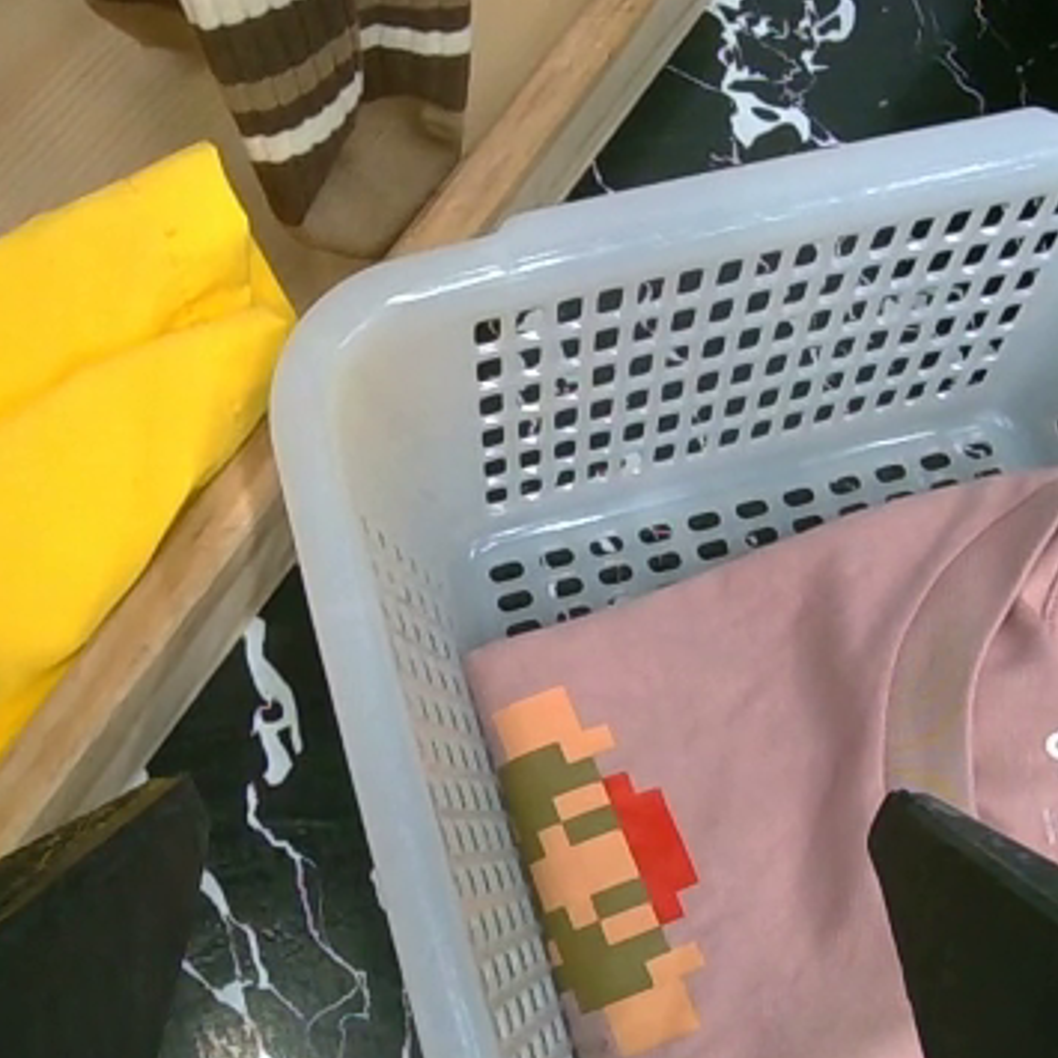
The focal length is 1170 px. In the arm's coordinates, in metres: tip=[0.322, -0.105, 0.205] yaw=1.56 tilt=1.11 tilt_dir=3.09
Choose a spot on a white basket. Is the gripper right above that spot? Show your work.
White basket: at (561, 415)
Going straight down, the gripper lands at: (502, 879)
Gap right in the image ≈ 0.014 m
Gap up in the image ≈ 0.127 m
Image right, in the arm's axes = (cos(yaw), sin(yaw)) = (cos(1.56), sin(1.56)) = (0.011, 1.000)
Image up, in the arm's axes = (-sin(yaw), cos(yaw)) = (-1.000, 0.011)
Move = gap right · image right + gap up · image up = 0.014 · (0.011, 1.000) + 0.127 · (-1.000, 0.011) = (-0.127, 0.015) m
Goal = tip + move = (0.322, -0.105) + (-0.127, 0.015) = (0.195, -0.090) m
Length of the move = √((-0.127)² + 0.015²) = 0.128 m
Lined up (within 0.02 m)? 0.128 ≥ 0.02, so no
